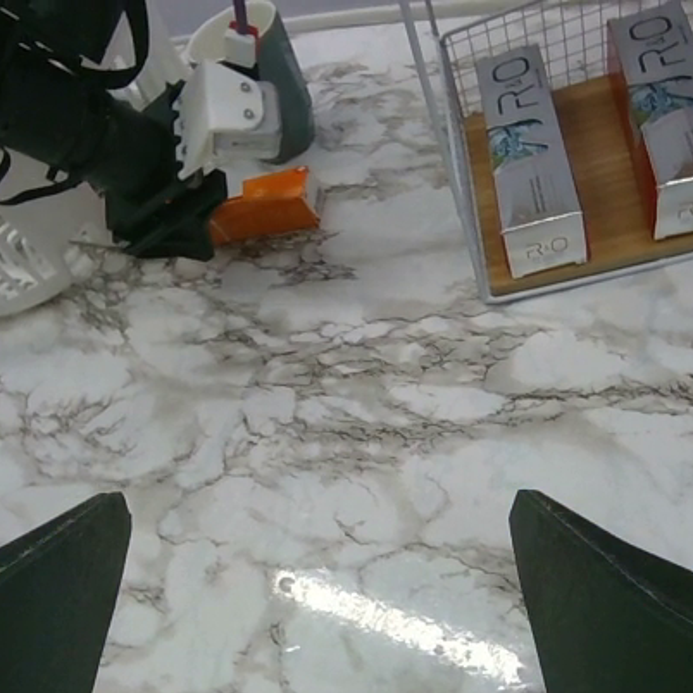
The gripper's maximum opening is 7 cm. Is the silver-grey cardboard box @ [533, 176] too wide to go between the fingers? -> No.
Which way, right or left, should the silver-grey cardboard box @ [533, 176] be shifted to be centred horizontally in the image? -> Left.
